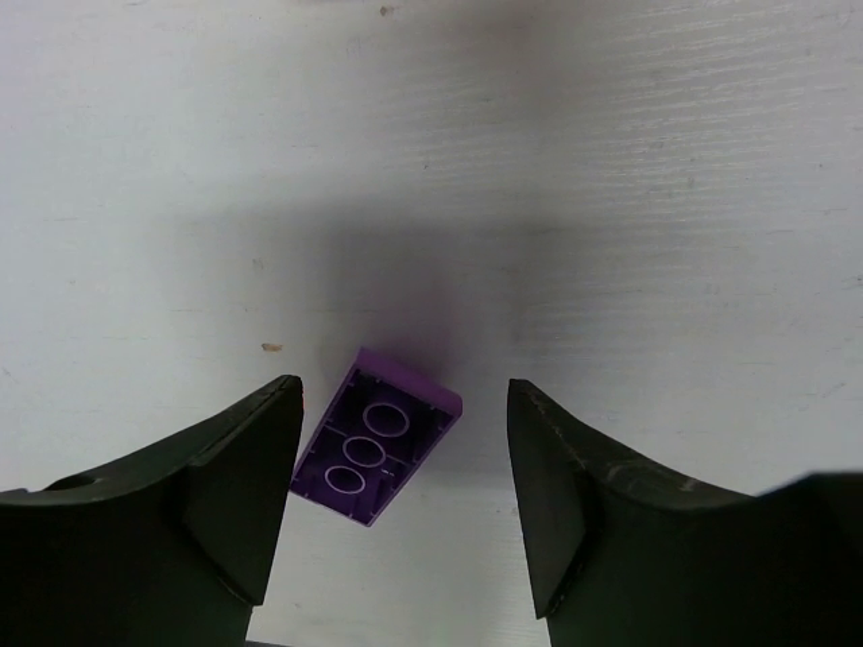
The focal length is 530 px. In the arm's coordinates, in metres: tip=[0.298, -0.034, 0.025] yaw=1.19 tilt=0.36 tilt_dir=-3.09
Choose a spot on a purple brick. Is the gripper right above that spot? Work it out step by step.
Purple brick: pixel (387, 417)
Going straight down, the gripper lands at: (402, 388)
Offset right in the picture: about -0.004 m
Offset up in the picture: about -0.007 m
Picture right, in the arm's axes = (cos(yaw), sin(yaw)) = (cos(1.19), sin(1.19)) = (0.372, 0.928)
Picture up, in the arm's axes = (-sin(yaw), cos(yaw)) = (-0.928, 0.372)
Move = offset right * picture right + offset up * picture up = -0.004 * (0.372, 0.928) + (-0.007) * (-0.928, 0.372) = (0.005, -0.006) m
New position = tip + move = (0.298, -0.034) + (0.005, -0.006) = (0.303, -0.040) m
Distance to move = sqrt(0.005^2 + (-0.006)^2) = 0.008 m
Lined up (within 0.02 m)? 0.008 < 0.02, so yes
